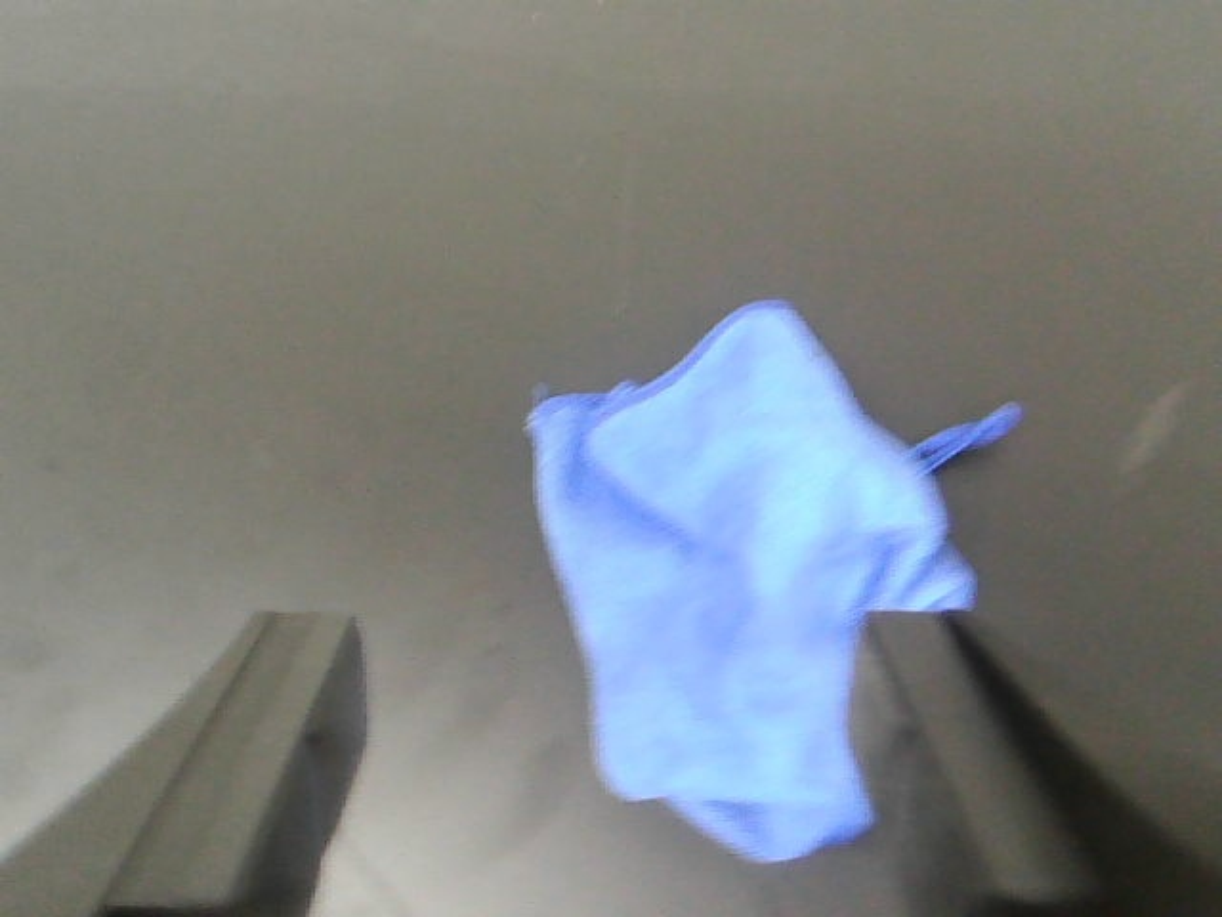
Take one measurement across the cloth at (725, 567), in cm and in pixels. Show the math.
Physical size: about 14.6 cm
Edge pixels: (624, 797), (822, 349)
Size in the image = sqrt((822 - 624)^2 + (797 - 349)^2) = 490 px
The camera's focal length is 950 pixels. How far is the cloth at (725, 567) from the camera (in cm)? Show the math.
Depth = focal length * physical size / size in the image = 950 * 14.6 / 490 = 28.3 cm
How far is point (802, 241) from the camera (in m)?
0.354
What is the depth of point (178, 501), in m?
0.338
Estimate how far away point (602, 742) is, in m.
0.266
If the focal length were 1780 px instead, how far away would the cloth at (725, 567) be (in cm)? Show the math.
Depth = focal length * physical size / size in the image = 1780 * 14.6 / 490 = 53.0 cm
